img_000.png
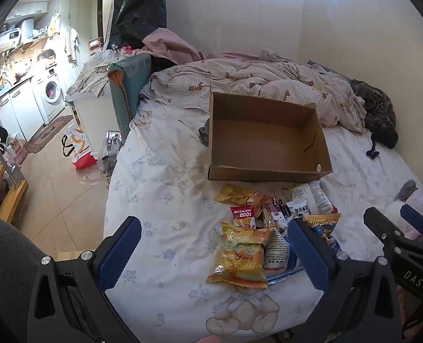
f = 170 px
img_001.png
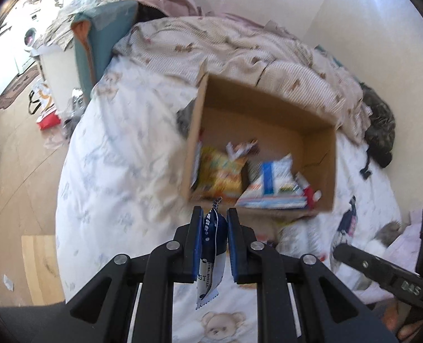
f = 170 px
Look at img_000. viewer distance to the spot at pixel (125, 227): 0.089 metres.
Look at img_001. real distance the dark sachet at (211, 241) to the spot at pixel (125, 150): 0.264 metres.
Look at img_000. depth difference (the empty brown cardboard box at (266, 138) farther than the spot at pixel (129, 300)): 0.255 metres.
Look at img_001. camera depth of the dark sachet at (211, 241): 0.103 metres.
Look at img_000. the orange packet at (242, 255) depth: 0.221 metres.
